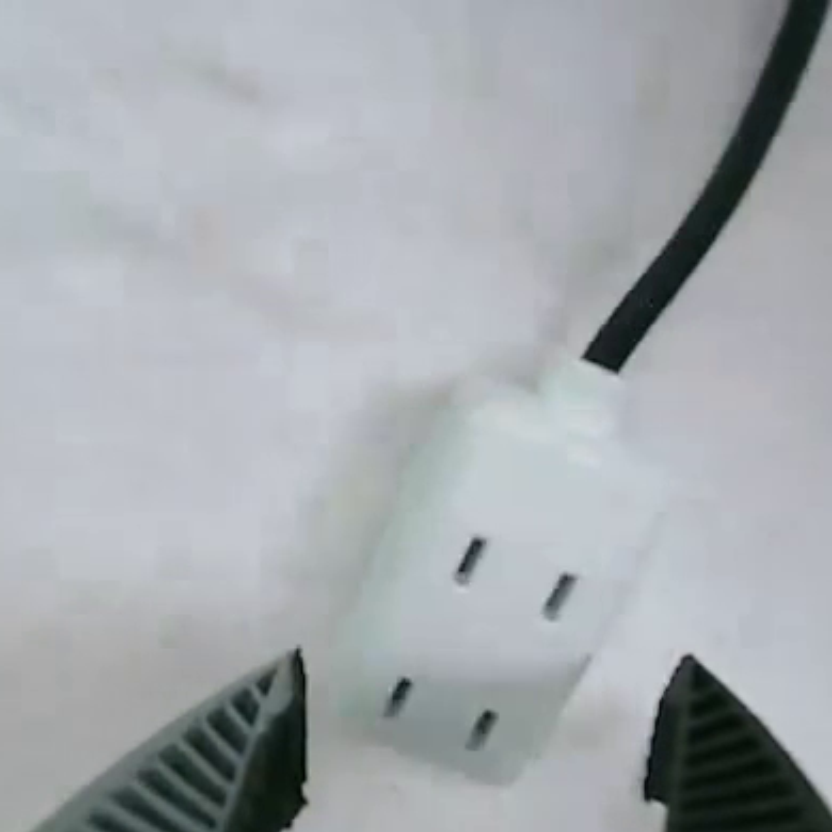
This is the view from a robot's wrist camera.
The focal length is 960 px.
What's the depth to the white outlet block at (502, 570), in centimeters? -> Depth: 12.0 cm.
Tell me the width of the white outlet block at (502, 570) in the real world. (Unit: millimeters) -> roughly 30 mm
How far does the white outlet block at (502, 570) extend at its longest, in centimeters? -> My estimate is 5.7 cm.
